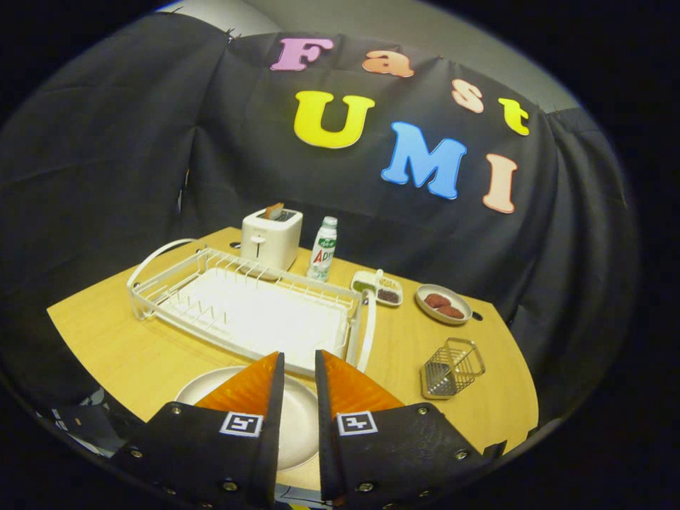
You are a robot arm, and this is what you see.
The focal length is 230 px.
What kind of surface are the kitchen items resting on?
A light wooden tabletop

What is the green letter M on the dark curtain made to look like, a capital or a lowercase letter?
It's a capital letter, but the M is blue rather than green.

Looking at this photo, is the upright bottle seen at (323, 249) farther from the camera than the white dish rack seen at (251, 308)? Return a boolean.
true

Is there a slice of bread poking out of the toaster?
Yes, there is.

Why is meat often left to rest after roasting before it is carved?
Resting lets the juices settle back into the meat, so less of them run out when it is cut.

